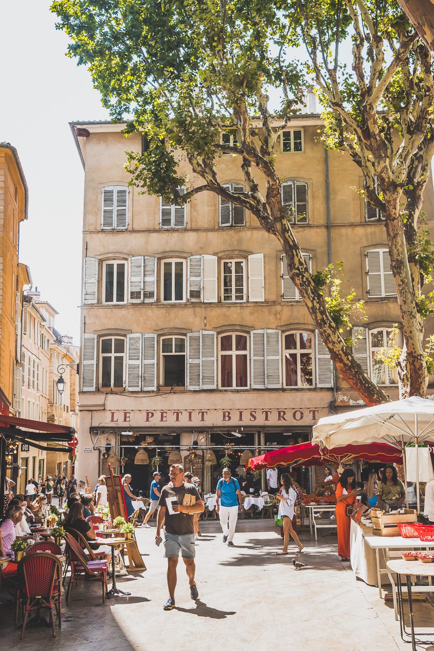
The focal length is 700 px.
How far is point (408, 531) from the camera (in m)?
8.227
